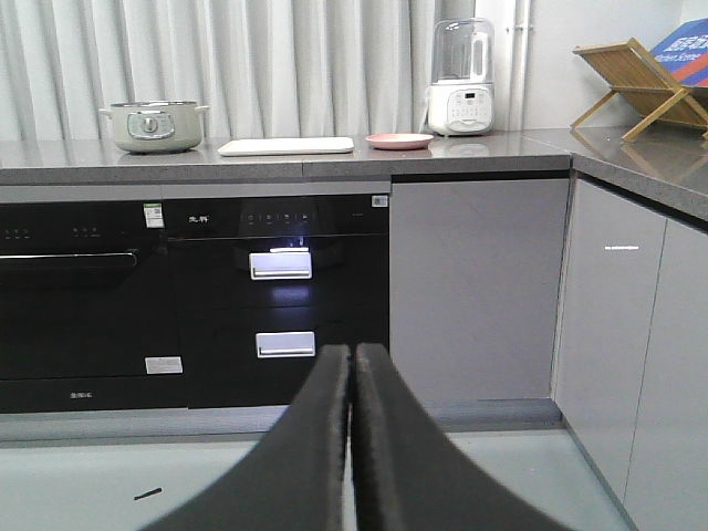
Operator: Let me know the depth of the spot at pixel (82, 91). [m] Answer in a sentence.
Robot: Looking through the camera, the spot at pixel (82, 91) is about 1.937m away.
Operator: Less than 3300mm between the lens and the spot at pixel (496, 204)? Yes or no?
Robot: yes
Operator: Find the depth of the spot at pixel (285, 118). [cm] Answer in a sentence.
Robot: Looking through the camera, the spot at pixel (285, 118) is about 195.6cm away.
